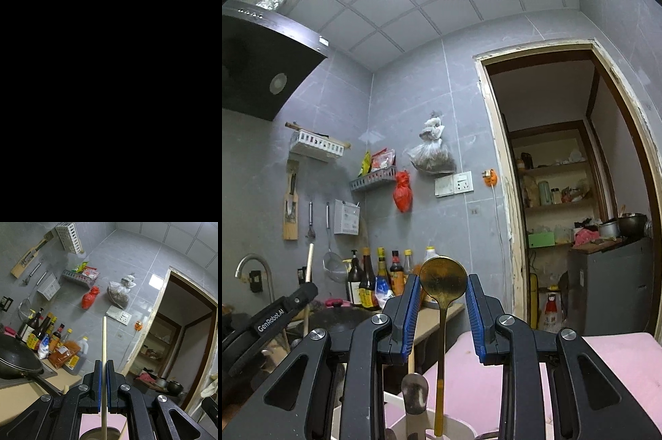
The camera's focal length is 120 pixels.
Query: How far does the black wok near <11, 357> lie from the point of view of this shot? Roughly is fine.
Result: Approx. 0.30 metres.
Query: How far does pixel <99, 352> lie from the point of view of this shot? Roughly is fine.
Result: Approx. 0.80 metres.
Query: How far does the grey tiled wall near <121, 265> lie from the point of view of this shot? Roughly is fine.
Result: Approx. 0.96 metres.
